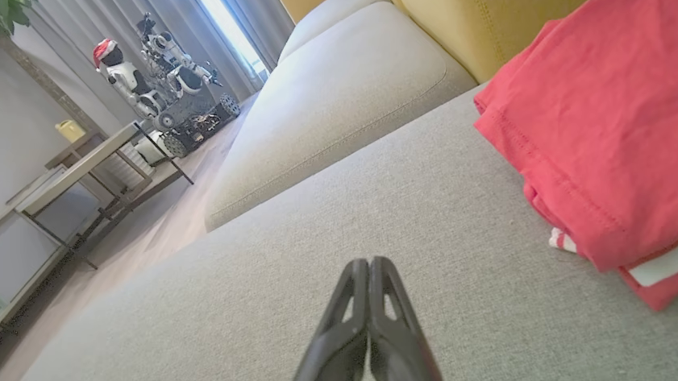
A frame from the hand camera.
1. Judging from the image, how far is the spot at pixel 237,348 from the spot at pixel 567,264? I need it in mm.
235 millimetres.
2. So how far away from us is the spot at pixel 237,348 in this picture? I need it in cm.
29.5 centimetres.
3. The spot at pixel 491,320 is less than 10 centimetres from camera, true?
No.
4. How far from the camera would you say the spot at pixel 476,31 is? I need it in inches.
22.9 inches.
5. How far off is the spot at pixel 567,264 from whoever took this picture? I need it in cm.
19.8 centimetres.
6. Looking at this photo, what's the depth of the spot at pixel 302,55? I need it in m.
1.397 metres.
